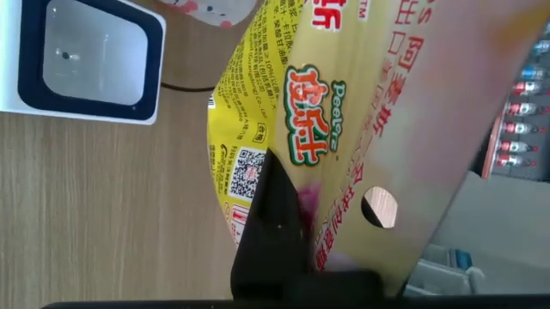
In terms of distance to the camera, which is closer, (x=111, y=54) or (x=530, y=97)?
(x=111, y=54)

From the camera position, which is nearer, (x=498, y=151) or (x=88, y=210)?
(x=88, y=210)

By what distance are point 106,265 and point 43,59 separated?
0.702 feet

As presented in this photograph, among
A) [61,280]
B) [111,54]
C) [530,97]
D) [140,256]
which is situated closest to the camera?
[111,54]

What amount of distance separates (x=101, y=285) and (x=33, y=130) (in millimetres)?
171

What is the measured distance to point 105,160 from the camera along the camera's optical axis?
266 mm

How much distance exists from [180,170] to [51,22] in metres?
0.209

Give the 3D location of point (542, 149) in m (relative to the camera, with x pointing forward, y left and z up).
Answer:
(1.570, -1.518, 0.015)

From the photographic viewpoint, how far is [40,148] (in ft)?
0.723

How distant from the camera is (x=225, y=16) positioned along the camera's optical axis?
1.096 ft

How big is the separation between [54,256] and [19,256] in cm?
2.6

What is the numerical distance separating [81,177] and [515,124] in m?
2.097

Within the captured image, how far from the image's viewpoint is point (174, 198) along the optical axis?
0.349 meters

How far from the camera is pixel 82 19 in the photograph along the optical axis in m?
0.180

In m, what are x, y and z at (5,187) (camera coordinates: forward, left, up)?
(0.206, 0.201, -0.026)

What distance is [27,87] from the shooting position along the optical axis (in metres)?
0.164

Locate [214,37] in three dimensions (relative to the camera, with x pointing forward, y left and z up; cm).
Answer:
(36.0, 7.8, 14.9)

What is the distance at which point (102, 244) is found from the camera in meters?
0.279

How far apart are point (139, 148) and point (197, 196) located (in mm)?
115

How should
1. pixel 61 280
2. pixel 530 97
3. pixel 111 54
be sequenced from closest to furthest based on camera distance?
pixel 111 54 < pixel 61 280 < pixel 530 97

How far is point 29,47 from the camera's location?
16.1 cm

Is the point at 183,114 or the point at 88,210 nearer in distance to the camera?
the point at 88,210

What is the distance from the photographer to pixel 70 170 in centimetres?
24.2
